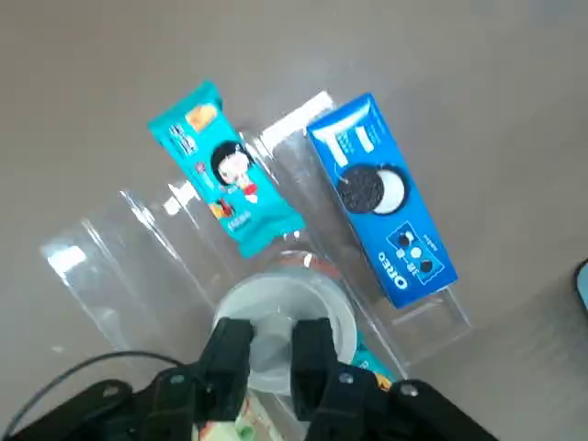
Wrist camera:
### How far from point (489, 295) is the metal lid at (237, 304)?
Approx. 34.1 cm.

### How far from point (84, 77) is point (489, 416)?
Approx. 58.3 cm.

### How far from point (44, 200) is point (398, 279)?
Approx. 37.2 cm.

